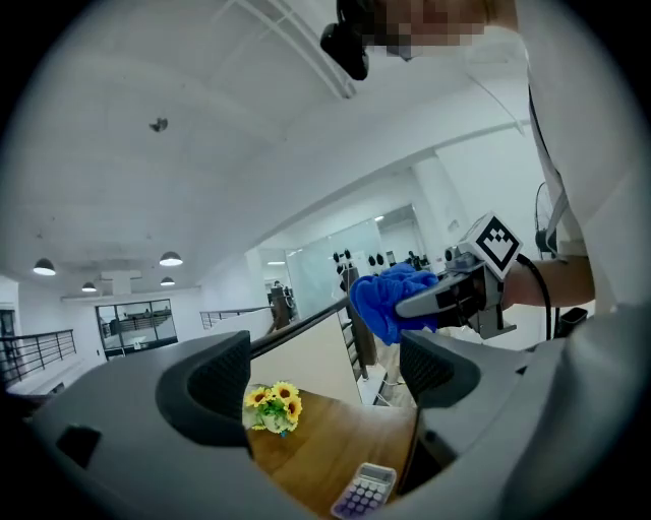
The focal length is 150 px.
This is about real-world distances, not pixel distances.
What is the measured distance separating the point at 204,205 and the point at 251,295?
230.6cm

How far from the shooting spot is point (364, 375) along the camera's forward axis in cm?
135.5

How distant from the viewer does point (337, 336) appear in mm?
1015

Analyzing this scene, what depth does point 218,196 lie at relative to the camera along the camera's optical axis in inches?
109.77

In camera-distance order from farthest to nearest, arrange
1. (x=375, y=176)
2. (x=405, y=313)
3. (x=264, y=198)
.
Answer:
(x=264, y=198) > (x=375, y=176) > (x=405, y=313)

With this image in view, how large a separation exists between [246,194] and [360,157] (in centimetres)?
220.0

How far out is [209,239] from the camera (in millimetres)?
3407

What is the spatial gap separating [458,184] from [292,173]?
2002 millimetres

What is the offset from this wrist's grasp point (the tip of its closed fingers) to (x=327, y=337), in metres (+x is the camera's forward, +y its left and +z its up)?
(0.811, 0.009, -0.465)

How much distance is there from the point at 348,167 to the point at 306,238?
286.5 cm

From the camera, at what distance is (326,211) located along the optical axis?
12.793 ft

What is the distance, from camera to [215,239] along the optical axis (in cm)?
329.7

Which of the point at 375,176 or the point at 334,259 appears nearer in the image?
the point at 375,176

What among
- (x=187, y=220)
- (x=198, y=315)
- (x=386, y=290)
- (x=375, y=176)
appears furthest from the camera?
(x=198, y=315)

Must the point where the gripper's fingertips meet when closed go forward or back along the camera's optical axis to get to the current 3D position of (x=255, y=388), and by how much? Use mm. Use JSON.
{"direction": "forward", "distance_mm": 335}

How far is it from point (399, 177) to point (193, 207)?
4677mm

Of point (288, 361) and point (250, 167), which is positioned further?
point (250, 167)

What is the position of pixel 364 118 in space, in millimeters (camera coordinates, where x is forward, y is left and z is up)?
(1407, -441, 1649)

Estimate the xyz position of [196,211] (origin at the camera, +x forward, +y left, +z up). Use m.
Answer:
(2.894, 3.079, 1.087)

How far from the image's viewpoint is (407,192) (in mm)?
2915

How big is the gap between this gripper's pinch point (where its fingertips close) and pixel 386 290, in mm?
123

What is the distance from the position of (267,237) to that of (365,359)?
232.6 cm

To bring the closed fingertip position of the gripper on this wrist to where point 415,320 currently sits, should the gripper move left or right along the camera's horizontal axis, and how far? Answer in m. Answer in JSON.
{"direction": "right", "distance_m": 0.111}

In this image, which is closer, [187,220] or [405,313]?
[405,313]

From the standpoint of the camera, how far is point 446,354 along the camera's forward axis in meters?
0.059

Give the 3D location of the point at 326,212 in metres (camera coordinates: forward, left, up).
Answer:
(3.906, 0.031, 1.177)

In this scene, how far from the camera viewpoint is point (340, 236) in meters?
3.830
